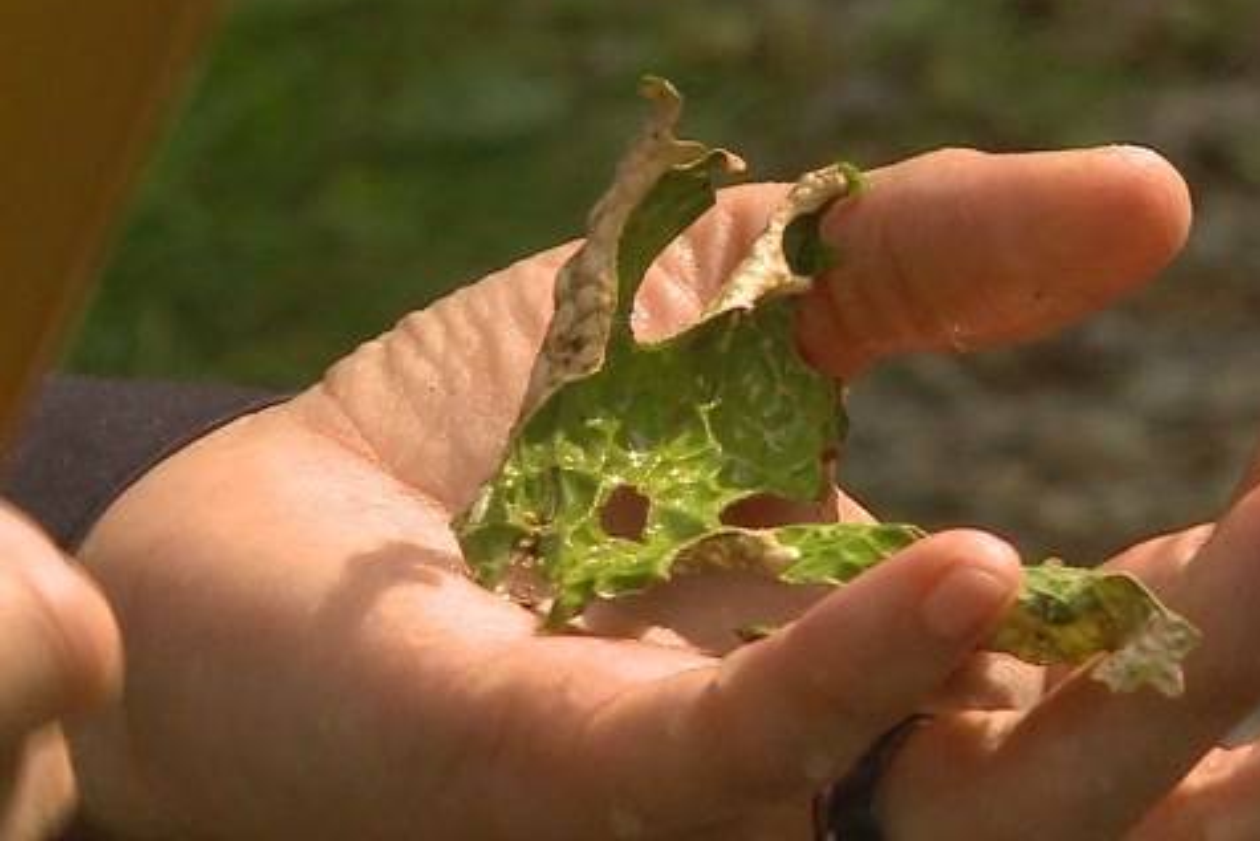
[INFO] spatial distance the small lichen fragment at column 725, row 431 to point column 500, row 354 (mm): 41
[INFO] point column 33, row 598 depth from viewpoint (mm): 428
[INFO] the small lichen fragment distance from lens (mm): 578
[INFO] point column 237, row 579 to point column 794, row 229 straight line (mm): 79
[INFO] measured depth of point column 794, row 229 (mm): 588
